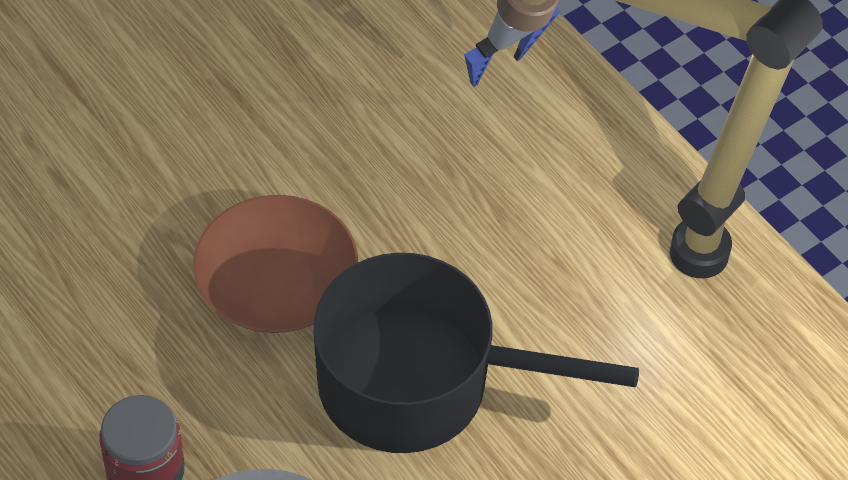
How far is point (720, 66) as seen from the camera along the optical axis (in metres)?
3.690

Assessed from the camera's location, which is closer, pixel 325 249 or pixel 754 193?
pixel 325 249

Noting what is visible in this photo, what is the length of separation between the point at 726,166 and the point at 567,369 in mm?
292

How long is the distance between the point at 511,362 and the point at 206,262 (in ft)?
1.337

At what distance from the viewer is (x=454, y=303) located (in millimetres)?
2523

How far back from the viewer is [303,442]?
2.472 metres

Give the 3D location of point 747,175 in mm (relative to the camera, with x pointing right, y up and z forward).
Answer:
(529, 105, 3563)

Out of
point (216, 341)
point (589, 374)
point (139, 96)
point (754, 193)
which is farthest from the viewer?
point (754, 193)

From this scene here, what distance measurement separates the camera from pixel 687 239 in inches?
102.03

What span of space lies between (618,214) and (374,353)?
1.182 ft

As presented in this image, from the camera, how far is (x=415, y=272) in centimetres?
250.8

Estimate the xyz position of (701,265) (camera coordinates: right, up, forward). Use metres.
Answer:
(0.329, -0.030, 2.586)

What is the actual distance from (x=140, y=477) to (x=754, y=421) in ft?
2.306

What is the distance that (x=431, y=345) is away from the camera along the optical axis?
8.348 feet

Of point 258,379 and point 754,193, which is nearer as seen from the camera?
point 258,379

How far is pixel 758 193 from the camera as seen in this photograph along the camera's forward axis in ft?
11.624

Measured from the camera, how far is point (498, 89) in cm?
276.6
